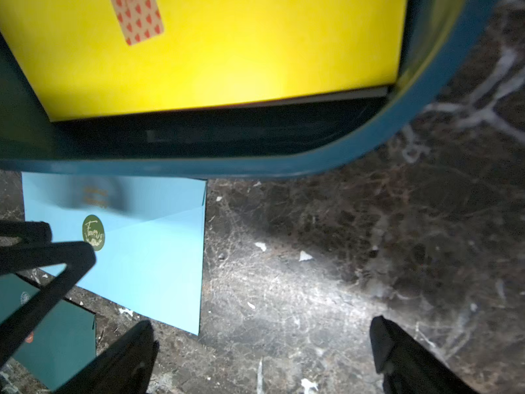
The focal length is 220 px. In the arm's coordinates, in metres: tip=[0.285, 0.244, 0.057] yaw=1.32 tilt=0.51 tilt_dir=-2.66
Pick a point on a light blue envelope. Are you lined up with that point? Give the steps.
Light blue envelope: at (146, 273)
Where the gripper would land: (289, 282)
Gap right in the picture ≈ -0.118 m
Gap up in the picture ≈ -0.012 m (as if seen from straight overhead; perspective puts the point's pixel above the landing spot)
Picture right, in the arm's axes = (cos(yaw), sin(yaw)) = (cos(1.32), sin(1.32)) = (0.248, 0.969)
Picture up, in the arm's axes = (-sin(yaw), cos(yaw)) = (-0.969, 0.248)
Move = gap right · picture right + gap up · picture up = -0.118 · (0.248, 0.969) + (-0.012) · (-0.969, 0.248) = (-0.018, -0.117) m
Goal = tip + move = (0.285, 0.244) + (-0.018, -0.117) = (0.267, 0.127) m
Distance to move = √((-0.018)² + (-0.117)²) = 0.118 m
Lined up (within 0.02 m)? 0.118 ≥ 0.02, so no
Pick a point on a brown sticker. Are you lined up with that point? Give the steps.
Brown sticker: at (137, 14)
Where the gripper would land: (289, 282)
Gap right in the picture ≈ -0.058 m
Gap up in the picture ≈ 0.127 m
Picture right, in the arm's axes = (cos(yaw), sin(yaw)) = (cos(1.32), sin(1.32)) = (0.248, 0.969)
Picture up, in the arm's axes = (-sin(yaw), cos(yaw)) = (-0.969, 0.248)
Move = gap right · picture right + gap up · picture up = -0.058 · (0.248, 0.969) + 0.127 · (-0.969, 0.248) = (-0.137, -0.025) m
Goal = tip + move = (0.285, 0.244) + (-0.137, -0.025) = (0.148, 0.219) m
Distance to move = √((-0.137)² + (-0.025)²) = 0.139 m
Lined up (within 0.02 m)? 0.139 ≥ 0.02, so no
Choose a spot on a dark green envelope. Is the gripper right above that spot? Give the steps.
Dark green envelope: at (59, 352)
Where the gripper would land: (289, 282)
Gap right in the picture ≈ -0.245 m
Gap up in the picture ≈ -0.110 m
Picture right, in the arm's axes = (cos(yaw), sin(yaw)) = (cos(1.32), sin(1.32)) = (0.248, 0.969)
Picture up, in the arm's axes = (-sin(yaw), cos(yaw)) = (-0.969, 0.248)
Move = gap right · picture right + gap up · picture up = -0.245 · (0.248, 0.969) + (-0.110) · (-0.969, 0.248) = (0.046, -0.265) m
Goal = tip + move = (0.285, 0.244) + (0.046, -0.265) = (0.331, -0.021) m
Distance to move = √(0.046² + (-0.265)²) = 0.269 m
Lined up (within 0.02 m)? 0.269 ≥ 0.02, so no
